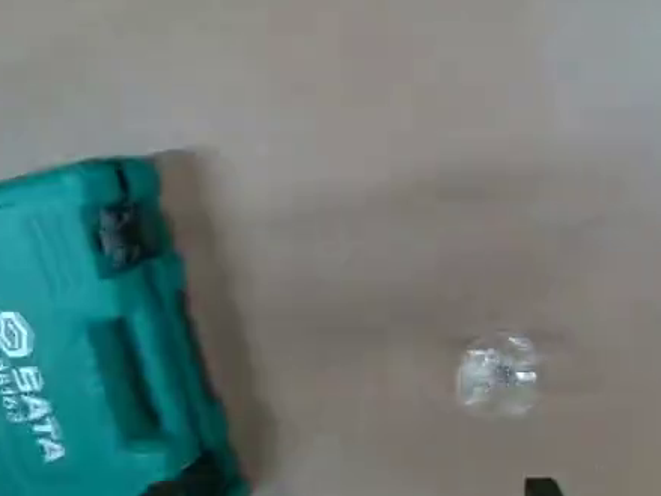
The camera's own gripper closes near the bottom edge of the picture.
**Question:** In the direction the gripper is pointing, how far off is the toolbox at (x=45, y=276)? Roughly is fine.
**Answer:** Around 12 inches

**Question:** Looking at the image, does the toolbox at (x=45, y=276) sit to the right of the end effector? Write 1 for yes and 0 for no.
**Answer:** 0

